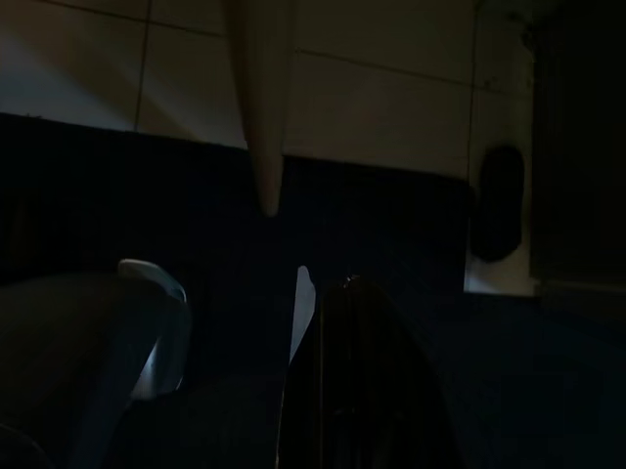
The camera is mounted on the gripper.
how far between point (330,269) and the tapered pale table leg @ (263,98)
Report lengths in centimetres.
37.0
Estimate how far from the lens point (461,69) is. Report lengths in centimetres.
68.4
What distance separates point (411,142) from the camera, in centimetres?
66.0
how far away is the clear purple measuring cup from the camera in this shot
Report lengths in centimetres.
clear purple measuring cup not visible
